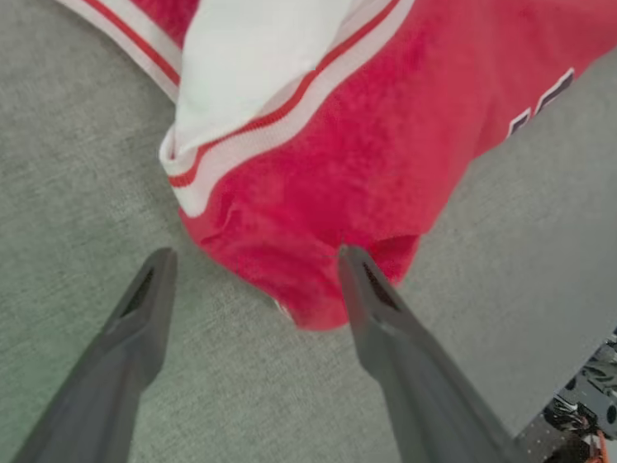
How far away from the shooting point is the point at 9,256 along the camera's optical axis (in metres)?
0.13

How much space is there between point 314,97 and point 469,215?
99 mm

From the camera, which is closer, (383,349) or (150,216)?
(383,349)

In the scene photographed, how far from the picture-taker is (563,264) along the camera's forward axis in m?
0.23

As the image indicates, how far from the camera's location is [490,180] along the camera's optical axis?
0.689ft

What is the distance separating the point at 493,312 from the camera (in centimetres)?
21.2

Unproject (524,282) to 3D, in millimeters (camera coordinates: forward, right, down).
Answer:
(219, 108, 25)

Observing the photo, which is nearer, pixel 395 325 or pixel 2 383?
pixel 395 325

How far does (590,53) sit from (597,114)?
0.117 ft

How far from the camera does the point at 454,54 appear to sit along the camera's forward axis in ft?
0.58

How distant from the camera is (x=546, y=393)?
0.23 meters

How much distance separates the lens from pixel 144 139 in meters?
0.15

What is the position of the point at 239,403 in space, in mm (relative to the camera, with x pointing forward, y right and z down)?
(159, -27, 65)

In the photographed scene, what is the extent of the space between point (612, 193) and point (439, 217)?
0.13 metres

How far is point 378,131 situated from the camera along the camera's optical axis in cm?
16.4

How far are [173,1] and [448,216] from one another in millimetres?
149

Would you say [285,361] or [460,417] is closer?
[460,417]

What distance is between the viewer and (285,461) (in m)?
0.17

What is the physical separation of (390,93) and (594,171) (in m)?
0.15

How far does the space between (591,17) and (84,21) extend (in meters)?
0.26

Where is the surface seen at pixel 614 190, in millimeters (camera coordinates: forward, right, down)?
(250, 177, -24)
